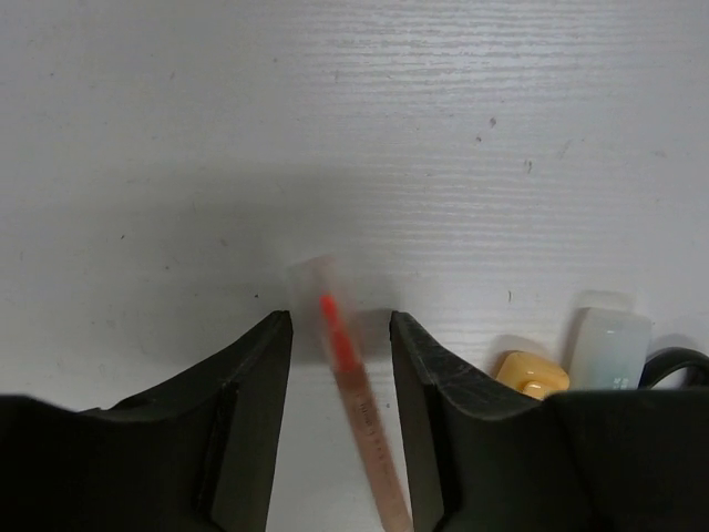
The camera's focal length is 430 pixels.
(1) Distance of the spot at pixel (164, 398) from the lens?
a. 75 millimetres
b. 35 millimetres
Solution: a
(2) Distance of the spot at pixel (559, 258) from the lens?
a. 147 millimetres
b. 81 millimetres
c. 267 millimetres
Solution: a
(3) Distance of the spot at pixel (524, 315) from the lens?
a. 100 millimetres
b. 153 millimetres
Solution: b
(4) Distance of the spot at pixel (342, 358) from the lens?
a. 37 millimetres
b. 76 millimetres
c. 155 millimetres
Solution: c
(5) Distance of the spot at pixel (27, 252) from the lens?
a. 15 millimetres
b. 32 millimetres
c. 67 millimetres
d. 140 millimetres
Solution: d
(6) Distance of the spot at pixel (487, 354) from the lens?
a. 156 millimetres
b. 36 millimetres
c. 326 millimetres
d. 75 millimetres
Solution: a
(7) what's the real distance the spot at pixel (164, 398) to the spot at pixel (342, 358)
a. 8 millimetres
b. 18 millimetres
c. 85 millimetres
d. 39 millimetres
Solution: c
